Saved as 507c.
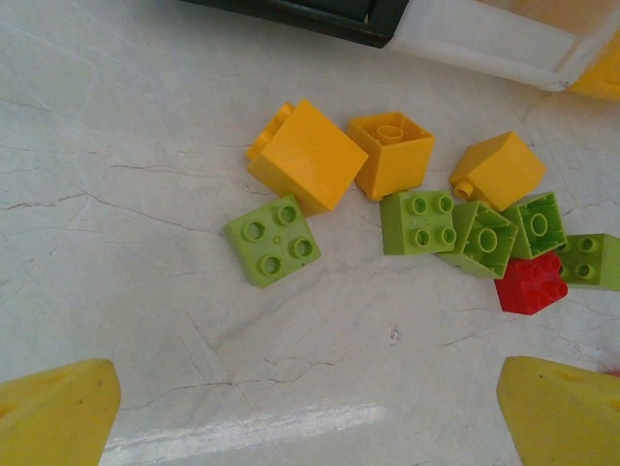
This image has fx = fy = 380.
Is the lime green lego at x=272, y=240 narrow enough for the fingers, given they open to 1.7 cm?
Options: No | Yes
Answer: No
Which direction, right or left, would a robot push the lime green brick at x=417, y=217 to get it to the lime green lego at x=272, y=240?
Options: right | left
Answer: left
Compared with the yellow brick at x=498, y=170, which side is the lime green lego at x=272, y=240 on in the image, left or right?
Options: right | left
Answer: left
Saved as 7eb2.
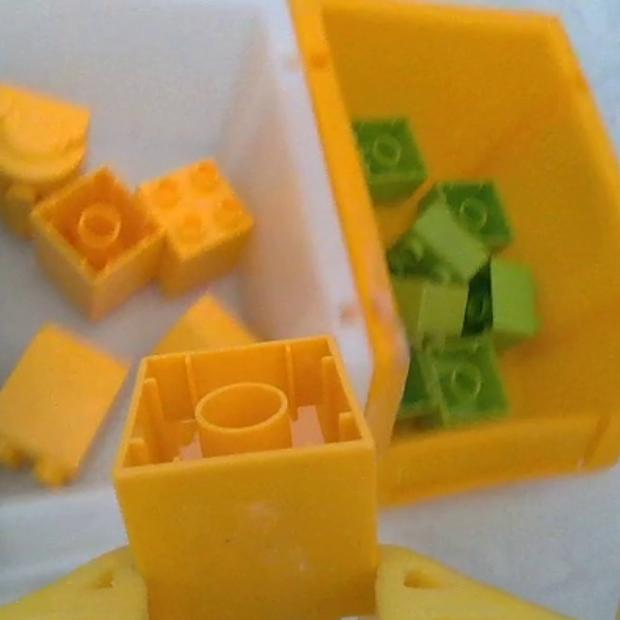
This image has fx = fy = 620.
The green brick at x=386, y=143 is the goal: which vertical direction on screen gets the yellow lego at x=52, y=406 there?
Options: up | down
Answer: up
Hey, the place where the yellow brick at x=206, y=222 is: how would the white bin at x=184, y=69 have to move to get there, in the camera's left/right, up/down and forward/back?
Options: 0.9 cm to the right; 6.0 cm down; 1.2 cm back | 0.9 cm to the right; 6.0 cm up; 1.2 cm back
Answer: 0.9 cm to the right; 6.0 cm down; 1.2 cm back
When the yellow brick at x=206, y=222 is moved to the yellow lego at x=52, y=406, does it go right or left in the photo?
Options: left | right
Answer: left
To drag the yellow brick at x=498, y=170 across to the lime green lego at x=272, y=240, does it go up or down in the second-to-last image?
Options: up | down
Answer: down
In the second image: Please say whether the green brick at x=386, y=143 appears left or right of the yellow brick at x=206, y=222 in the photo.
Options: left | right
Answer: right
